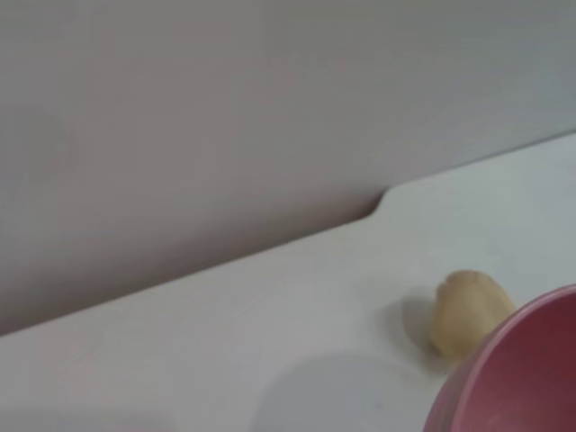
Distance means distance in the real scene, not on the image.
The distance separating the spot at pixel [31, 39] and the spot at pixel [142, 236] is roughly one hundred fifty-eight millimetres.
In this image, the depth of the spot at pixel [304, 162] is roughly four hundred two millimetres.
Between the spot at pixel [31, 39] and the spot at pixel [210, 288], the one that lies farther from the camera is the spot at pixel [210, 288].
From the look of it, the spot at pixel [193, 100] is three hundred one millimetres from the camera.
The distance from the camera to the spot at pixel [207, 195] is three hundred sixty-eight millimetres.
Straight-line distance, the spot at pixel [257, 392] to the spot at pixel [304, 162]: one hundred sixty-five millimetres.
